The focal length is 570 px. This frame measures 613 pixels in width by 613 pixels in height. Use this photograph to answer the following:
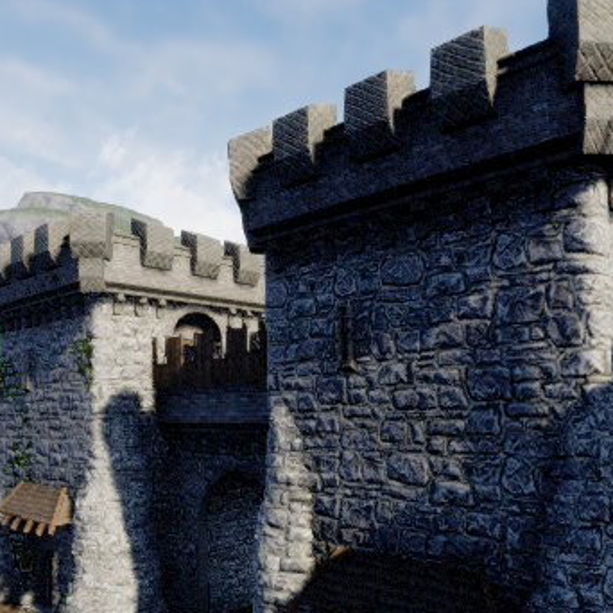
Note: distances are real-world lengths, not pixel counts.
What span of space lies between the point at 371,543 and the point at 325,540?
1615 mm

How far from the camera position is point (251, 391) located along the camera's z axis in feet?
72.0

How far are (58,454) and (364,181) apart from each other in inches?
758

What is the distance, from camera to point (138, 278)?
25907 millimetres

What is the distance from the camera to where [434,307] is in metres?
13.6

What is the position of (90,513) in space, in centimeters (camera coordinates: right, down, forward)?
(-859, 841, 2340)

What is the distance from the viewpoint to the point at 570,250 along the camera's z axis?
1152cm

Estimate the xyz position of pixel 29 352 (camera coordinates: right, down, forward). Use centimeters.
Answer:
(-1285, 231, 2855)

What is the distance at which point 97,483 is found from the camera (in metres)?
23.8

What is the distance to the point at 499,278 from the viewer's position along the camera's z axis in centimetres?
1256

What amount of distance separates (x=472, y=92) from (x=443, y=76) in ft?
2.82

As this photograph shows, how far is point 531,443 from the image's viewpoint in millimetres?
11574

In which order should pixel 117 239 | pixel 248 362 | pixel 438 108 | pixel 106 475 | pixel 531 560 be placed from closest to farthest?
1. pixel 531 560
2. pixel 438 108
3. pixel 248 362
4. pixel 106 475
5. pixel 117 239

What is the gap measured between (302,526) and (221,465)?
8.62m

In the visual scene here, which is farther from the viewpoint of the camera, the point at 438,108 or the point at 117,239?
the point at 117,239

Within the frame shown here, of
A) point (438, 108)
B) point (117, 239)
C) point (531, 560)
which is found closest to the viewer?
point (531, 560)

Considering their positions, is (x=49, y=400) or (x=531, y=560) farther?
(x=49, y=400)

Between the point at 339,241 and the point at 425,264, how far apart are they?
291 cm

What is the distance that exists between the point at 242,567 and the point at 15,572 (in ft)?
37.9

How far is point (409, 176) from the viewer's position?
1397cm

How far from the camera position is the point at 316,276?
1641 centimetres

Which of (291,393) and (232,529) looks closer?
(291,393)

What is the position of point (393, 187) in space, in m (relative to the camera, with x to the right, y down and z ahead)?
(2.18, -2.85, 14.20)
